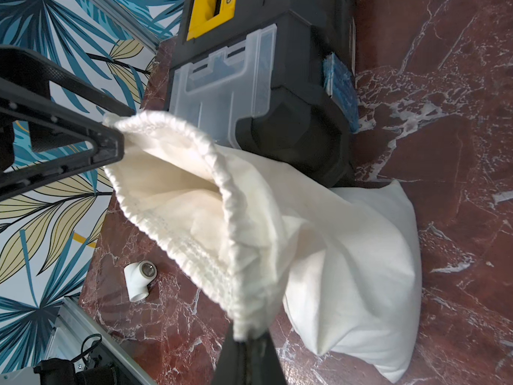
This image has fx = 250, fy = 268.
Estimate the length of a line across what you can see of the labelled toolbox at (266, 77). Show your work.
True size ≈ 20.0 cm
Edge pixels: (169, 77), (352, 77)
Size in pixels = 352 - 169 = 183 px
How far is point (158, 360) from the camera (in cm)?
43.9
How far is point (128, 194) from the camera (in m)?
0.156
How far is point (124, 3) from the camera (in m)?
0.677
